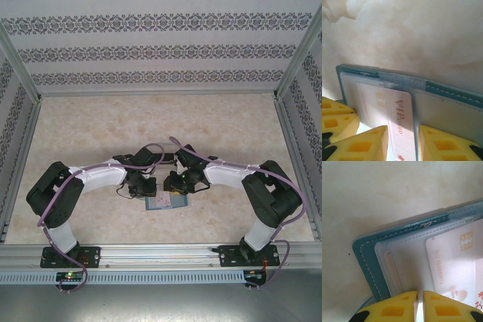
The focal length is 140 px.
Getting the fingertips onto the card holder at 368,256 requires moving 28 mm to the left, 35 mm up and 5 mm back.
